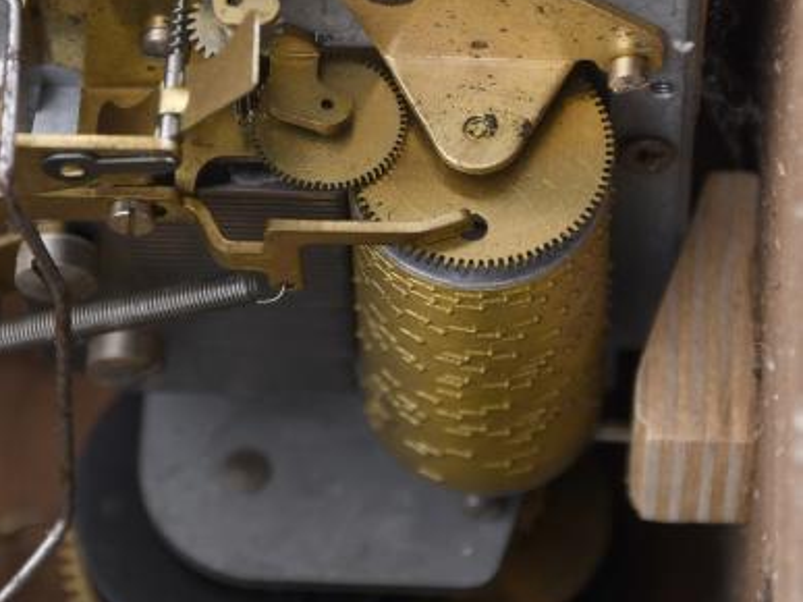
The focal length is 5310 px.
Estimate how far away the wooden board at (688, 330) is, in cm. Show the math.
Endpoints: (710, 176), (686, 524)
Real size ~ 2.7 cm
Apparent size = sqrt((710 - 686)**2 + (524 - 176)**2) = 349 px
Depth = focal length * real size / apparent size = 5310 * 2.7 / 349 = 41.1 cm
